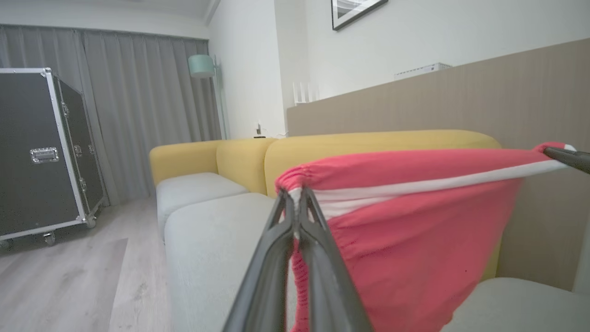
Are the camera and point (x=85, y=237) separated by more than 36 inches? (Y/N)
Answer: Y
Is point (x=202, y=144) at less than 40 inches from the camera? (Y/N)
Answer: N
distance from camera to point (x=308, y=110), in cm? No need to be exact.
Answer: Roughly 148 centimetres.
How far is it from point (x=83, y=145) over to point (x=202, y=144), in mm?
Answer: ~1055 millimetres
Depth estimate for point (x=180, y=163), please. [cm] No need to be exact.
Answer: It's roughly 228 centimetres from the lens.
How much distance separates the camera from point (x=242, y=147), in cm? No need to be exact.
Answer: Looks like 173 centimetres.
